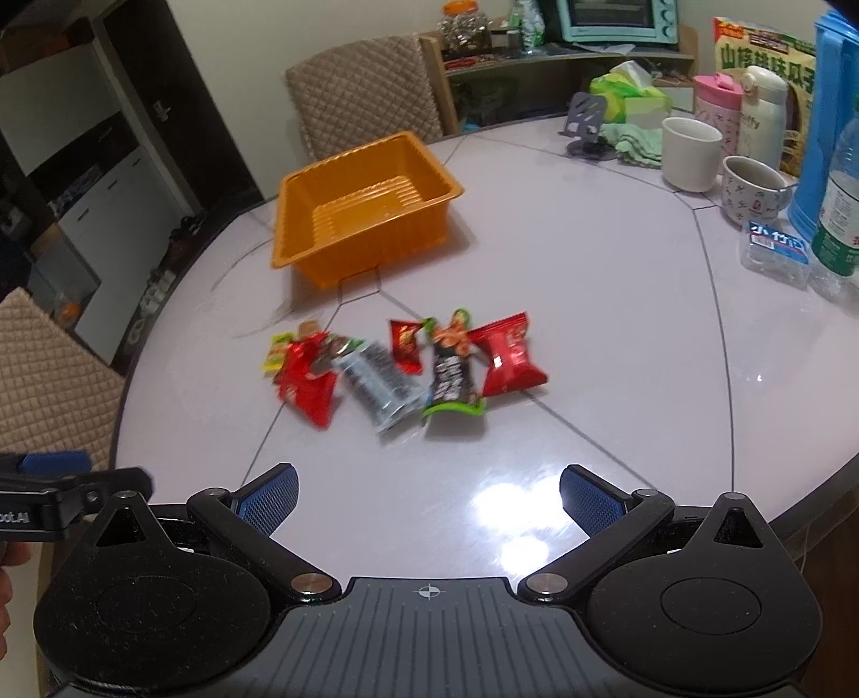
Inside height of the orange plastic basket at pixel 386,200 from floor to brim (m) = 0.066
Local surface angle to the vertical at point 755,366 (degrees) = 90
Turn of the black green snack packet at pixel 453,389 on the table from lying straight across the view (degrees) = 89
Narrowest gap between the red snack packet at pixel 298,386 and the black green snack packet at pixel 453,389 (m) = 0.081
